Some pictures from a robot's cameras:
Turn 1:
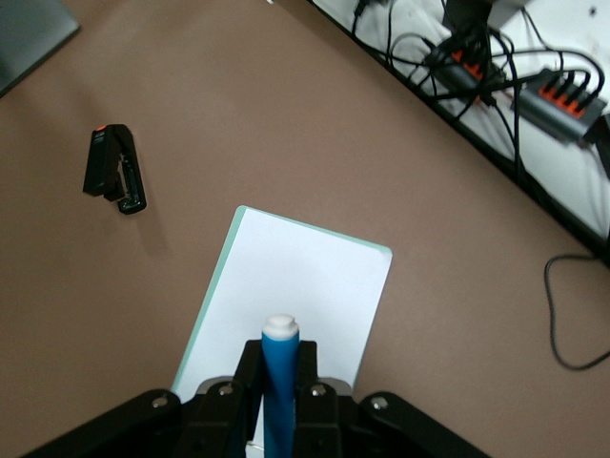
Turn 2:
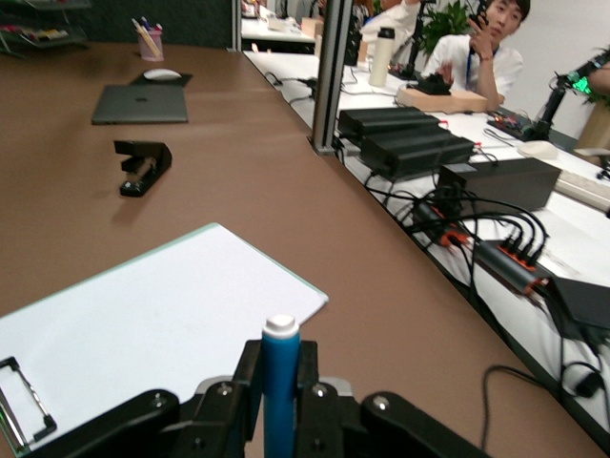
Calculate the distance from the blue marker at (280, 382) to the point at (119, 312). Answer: 31.5 centimeters
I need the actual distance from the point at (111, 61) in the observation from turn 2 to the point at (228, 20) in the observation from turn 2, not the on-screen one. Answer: 62.6 centimeters
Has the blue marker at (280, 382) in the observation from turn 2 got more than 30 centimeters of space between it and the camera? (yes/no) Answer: No
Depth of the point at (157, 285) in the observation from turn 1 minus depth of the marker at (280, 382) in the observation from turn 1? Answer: 36.8 centimeters
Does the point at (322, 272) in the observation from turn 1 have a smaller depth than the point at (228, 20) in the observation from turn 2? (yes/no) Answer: Yes
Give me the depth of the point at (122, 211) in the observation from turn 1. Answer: 53.6 centimeters
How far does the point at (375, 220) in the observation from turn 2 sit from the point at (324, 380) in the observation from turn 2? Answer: 49.1 centimeters
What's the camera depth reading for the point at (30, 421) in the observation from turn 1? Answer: 50.0 centimeters
